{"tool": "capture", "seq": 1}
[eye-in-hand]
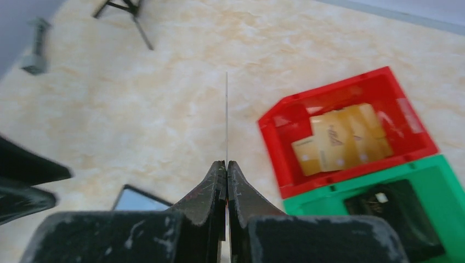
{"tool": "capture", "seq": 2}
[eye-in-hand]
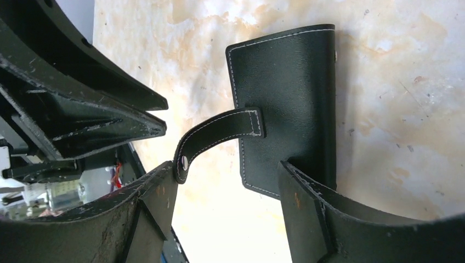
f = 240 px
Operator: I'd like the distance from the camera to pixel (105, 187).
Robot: about 55.4 centimetres
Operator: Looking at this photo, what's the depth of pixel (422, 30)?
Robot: about 10.3 centimetres
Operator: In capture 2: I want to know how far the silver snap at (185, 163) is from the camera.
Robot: about 14.1 centimetres
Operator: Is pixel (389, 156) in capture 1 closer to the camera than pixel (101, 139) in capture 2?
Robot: no
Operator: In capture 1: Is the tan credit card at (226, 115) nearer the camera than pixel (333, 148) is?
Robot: no
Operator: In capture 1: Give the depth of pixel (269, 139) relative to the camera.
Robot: about 33.6 centimetres
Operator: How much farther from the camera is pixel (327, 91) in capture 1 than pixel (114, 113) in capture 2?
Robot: 12.4 centimetres
